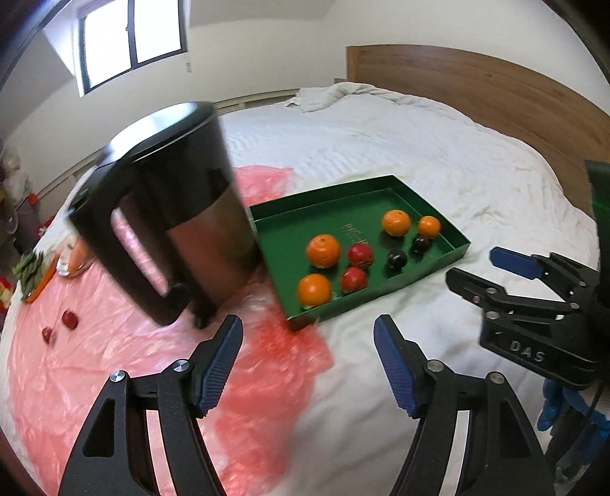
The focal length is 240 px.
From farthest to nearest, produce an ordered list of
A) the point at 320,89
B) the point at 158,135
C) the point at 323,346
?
the point at 320,89, the point at 323,346, the point at 158,135

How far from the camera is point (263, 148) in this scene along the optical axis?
0.647 m

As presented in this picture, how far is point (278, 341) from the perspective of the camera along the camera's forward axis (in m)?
0.232

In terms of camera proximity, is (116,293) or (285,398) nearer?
(285,398)

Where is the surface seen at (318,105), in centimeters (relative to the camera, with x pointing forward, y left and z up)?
(102.5, -6.5, 77.7)

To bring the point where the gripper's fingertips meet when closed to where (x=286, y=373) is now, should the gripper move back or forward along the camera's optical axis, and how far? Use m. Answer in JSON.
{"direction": "forward", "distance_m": 0.072}

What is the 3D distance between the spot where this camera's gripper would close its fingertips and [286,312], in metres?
0.117

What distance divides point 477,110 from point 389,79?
63.3 centimetres

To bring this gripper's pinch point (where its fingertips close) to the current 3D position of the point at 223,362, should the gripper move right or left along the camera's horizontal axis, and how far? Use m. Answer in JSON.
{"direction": "left", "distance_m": 0.034}

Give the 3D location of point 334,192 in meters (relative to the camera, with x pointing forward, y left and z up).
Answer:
(0.423, -0.053, 0.121)

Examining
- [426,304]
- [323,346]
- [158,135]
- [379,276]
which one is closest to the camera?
[158,135]

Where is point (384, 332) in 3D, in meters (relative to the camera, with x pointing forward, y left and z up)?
(0.101, -0.036, -0.035)

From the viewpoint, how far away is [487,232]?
0.340m

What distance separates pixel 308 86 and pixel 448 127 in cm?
156.4

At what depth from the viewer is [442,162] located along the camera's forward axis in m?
0.530

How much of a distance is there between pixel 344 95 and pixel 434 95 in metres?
0.498

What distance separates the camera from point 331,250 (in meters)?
0.300

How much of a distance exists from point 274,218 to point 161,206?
0.823 ft

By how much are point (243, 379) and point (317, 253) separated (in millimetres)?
174

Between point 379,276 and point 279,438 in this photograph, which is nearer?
point 279,438

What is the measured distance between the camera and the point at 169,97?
126.1 cm

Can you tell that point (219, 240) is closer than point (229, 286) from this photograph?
Yes

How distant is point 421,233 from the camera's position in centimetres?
34.3

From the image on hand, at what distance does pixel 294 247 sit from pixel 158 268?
196 mm

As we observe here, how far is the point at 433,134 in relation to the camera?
66.6 centimetres

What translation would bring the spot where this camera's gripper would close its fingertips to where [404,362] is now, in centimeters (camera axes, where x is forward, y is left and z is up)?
(-5.6, -3.7, -0.4)

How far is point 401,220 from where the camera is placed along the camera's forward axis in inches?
13.19
